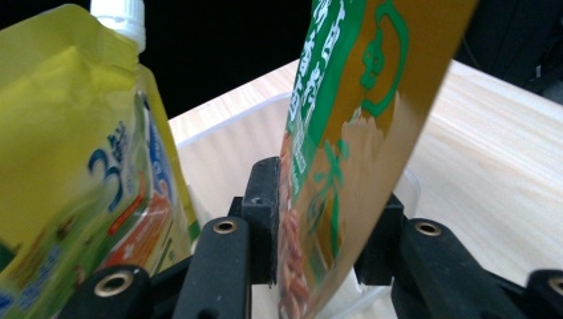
the spot at pixel [203, 250]-to-spot at pixel [506, 169] depth gap:
18.5 cm
the spot at pixel [506, 169] to the spot at pixel [444, 140] straight line:
5.6 cm
estimated depth of the spot at pixel [490, 251]:
20.6 cm
